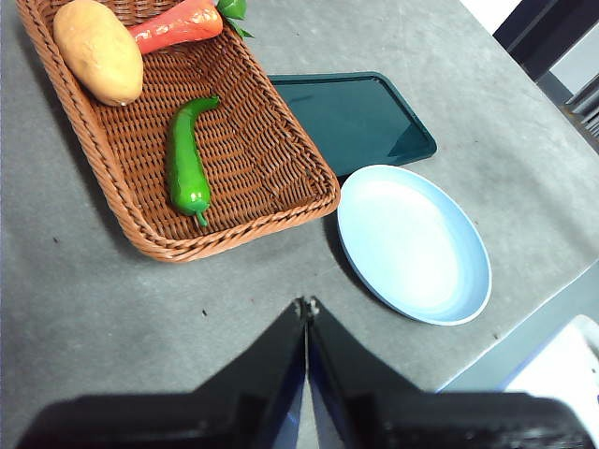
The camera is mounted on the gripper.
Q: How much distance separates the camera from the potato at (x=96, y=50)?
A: Approx. 345 mm
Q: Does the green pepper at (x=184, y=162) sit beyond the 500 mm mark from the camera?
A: No
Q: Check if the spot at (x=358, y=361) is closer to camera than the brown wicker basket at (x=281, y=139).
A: Yes
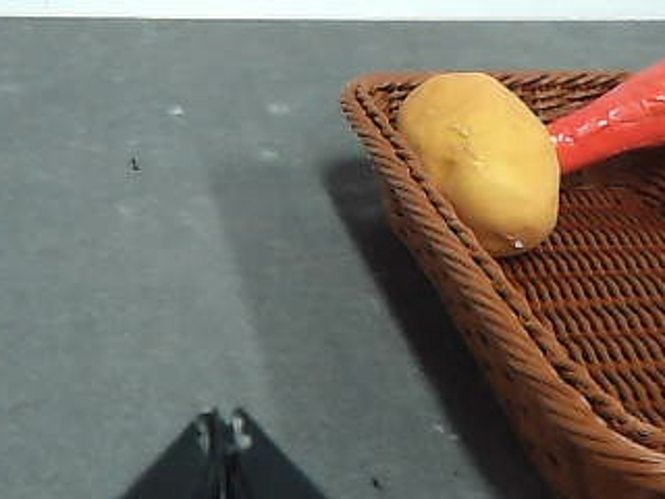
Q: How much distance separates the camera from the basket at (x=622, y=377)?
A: Approx. 358 mm
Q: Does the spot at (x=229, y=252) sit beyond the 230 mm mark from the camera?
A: Yes
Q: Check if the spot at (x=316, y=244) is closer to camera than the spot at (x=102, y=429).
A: No
